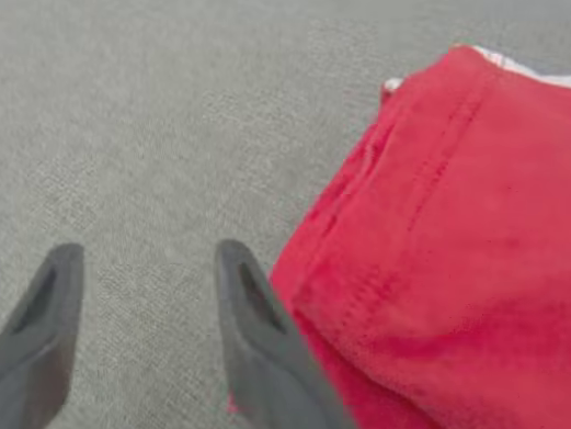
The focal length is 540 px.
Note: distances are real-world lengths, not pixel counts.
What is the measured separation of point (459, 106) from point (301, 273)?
0.226 feet

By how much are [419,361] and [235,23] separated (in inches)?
7.73

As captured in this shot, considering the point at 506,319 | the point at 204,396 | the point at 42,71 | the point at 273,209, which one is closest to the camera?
the point at 506,319

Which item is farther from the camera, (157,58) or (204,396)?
(157,58)

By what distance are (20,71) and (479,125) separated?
8.15 inches

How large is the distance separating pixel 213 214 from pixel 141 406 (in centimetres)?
7.4

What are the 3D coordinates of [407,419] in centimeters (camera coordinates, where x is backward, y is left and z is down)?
(-13.5, -2.9, 5.0)

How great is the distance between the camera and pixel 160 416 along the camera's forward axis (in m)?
0.158

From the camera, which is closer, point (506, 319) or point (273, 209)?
point (506, 319)

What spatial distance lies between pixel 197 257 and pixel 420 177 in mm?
77

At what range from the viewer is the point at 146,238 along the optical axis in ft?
0.632

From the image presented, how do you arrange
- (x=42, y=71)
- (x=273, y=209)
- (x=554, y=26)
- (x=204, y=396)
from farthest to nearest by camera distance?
(x=554, y=26) > (x=42, y=71) > (x=273, y=209) > (x=204, y=396)

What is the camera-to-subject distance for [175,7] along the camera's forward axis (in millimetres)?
278

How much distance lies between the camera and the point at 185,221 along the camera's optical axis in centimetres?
19.7

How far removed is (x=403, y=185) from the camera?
160 mm

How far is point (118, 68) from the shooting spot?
24.8 cm

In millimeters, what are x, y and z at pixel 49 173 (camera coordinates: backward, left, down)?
(-210, 98, -18)

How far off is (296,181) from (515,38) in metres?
0.131

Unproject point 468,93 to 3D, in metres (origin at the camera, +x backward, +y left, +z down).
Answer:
(-0.175, -0.053, -0.036)

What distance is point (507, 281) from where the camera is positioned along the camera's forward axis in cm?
14.3

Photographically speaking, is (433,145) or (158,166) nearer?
(433,145)

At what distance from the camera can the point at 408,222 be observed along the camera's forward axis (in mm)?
157

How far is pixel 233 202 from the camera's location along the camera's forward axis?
20.2 centimetres
